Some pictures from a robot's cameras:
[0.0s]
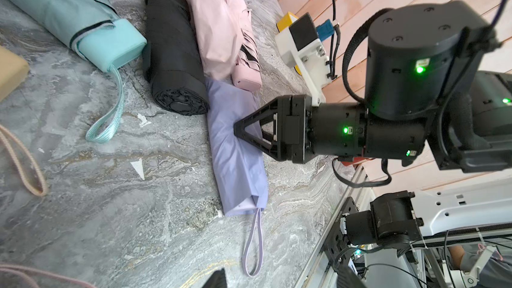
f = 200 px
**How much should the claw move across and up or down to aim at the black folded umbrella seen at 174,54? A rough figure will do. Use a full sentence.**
Lining the jaws up with the black folded umbrella seen at 174,54 requires a translation of 12 cm to the left and 9 cm up.

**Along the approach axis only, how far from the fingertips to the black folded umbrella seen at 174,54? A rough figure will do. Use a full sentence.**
Only counting the approach direction, the black folded umbrella seen at 174,54 is forward of the fingertip plane by 18 cm.

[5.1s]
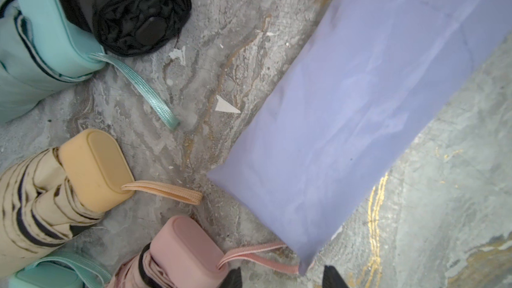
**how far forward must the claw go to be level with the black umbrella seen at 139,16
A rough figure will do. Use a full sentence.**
Along the tool axis, the black umbrella seen at 139,16 sits beyond the tool tip by 8 cm.

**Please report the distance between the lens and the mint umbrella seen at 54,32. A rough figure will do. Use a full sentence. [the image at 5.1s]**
The mint umbrella seen at 54,32 has a depth from the camera of 12 cm.

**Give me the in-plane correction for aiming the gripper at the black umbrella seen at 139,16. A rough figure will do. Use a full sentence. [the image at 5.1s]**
To face the black umbrella seen at 139,16 head-on, the hand should translate 8 cm to the left and 11 cm up.

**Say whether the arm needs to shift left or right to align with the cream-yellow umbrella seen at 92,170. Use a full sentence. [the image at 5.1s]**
Relative to the gripper, the cream-yellow umbrella seen at 92,170 is on the left.

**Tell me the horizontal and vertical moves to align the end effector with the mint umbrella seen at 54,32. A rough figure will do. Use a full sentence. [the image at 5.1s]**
To face the mint umbrella seen at 54,32 head-on, the hand should translate 14 cm to the left and 10 cm up.

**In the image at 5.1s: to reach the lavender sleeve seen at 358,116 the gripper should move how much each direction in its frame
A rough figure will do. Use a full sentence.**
For the tool tip to get to the lavender sleeve seen at 358,116, move it 4 cm to the right, 6 cm up and 4 cm forward.

